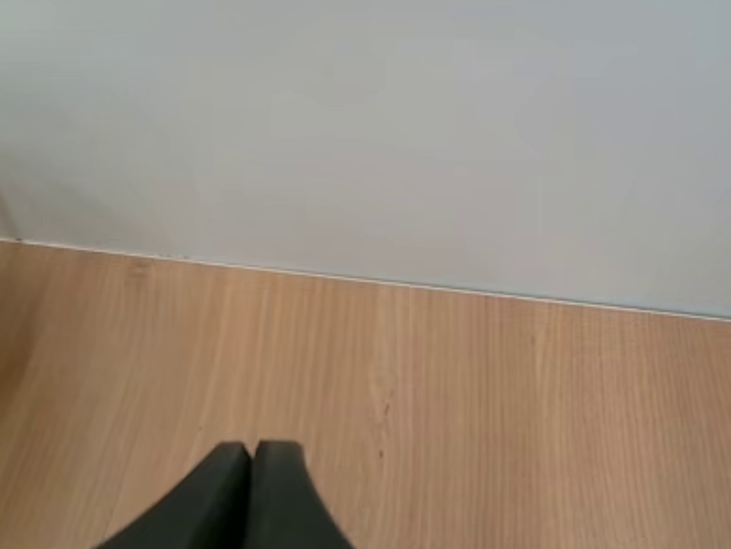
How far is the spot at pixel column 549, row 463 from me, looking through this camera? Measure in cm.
roughly 34.0 cm
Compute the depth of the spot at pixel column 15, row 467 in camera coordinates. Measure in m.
roughly 0.328 m
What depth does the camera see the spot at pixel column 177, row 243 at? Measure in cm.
roughly 38.9 cm
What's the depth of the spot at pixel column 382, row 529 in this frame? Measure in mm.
roughly 319 mm
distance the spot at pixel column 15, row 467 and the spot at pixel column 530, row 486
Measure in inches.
roughly 9.3 in
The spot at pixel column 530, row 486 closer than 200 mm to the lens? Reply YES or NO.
NO
